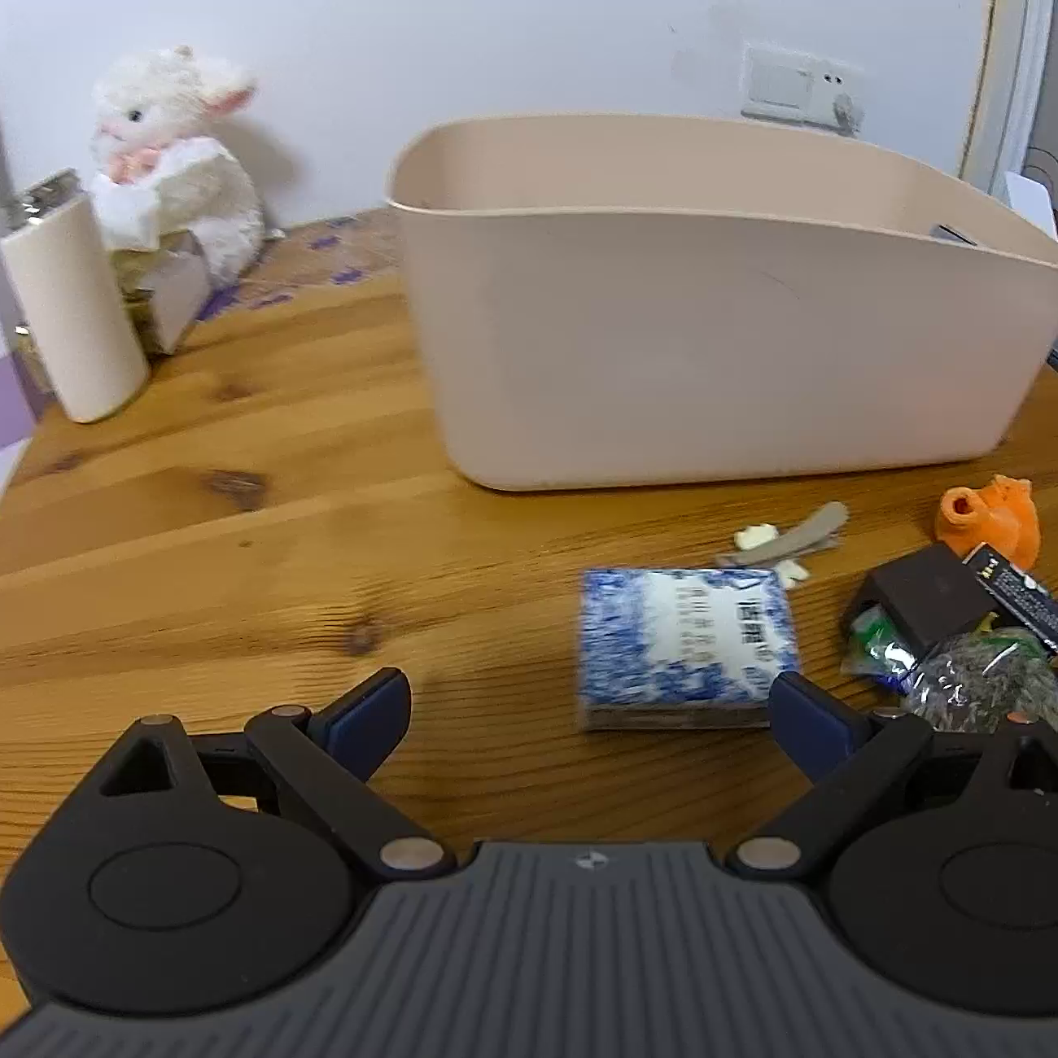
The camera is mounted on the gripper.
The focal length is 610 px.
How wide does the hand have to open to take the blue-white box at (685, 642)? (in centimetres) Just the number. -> 6.6
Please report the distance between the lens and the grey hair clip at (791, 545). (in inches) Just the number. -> 8.5
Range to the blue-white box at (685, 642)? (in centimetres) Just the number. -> 17.3
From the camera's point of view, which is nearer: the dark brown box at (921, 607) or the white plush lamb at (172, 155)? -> dark brown box
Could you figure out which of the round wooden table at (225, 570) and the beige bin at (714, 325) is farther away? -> round wooden table
